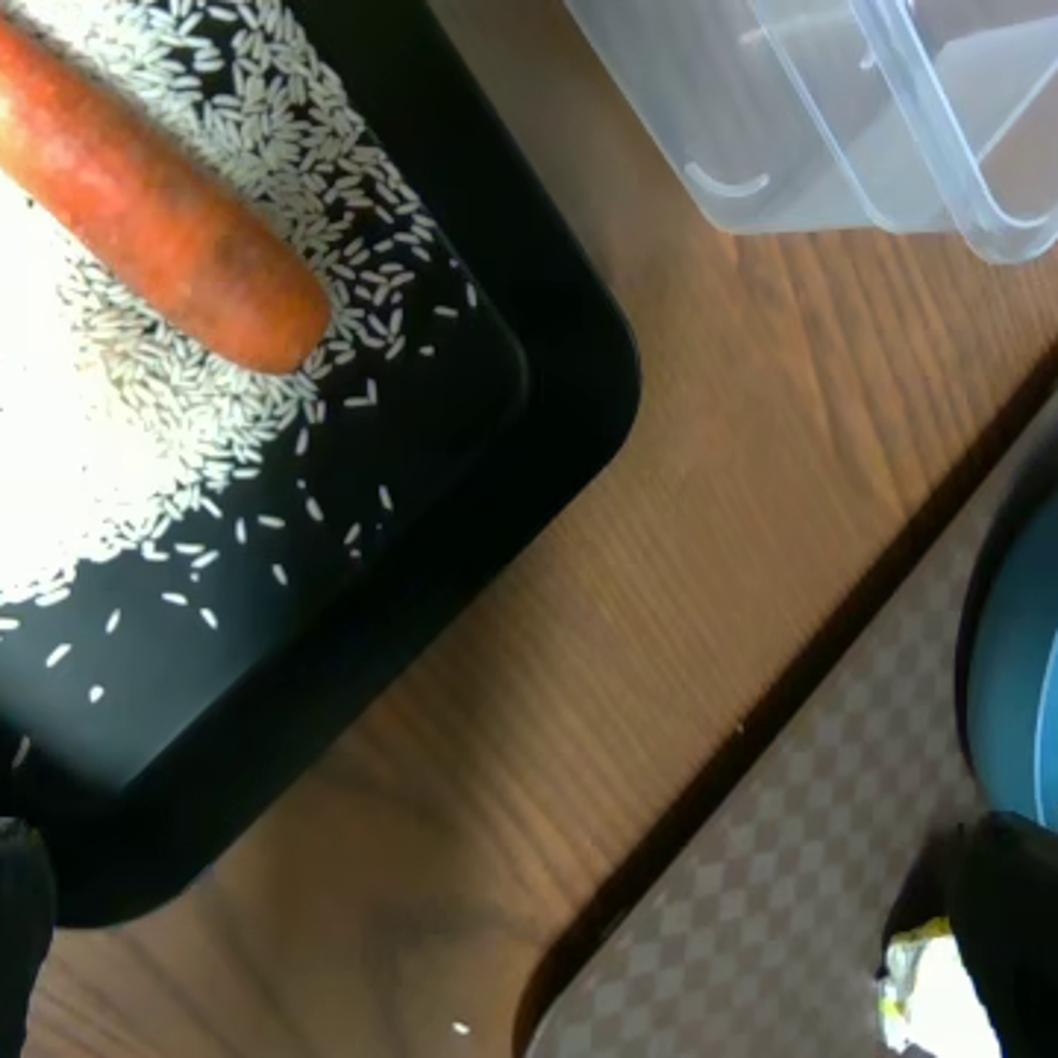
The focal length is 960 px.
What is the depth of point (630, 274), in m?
0.28
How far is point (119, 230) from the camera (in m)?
0.19
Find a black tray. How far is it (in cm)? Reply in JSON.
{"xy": [148, 780], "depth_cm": 23.2}
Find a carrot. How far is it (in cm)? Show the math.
Position in the image: (154, 216)
Edges: (37, 199), (122, 102)
Apparent span = sqrt((122 - 37)**2 + (199 - 102)**2) = 129 px
True span ~ 2.6 cm
Depth = focal length * true span / apparent span = 960 * 2.6 / 129 = 19.3 cm
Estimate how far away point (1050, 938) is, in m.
0.08
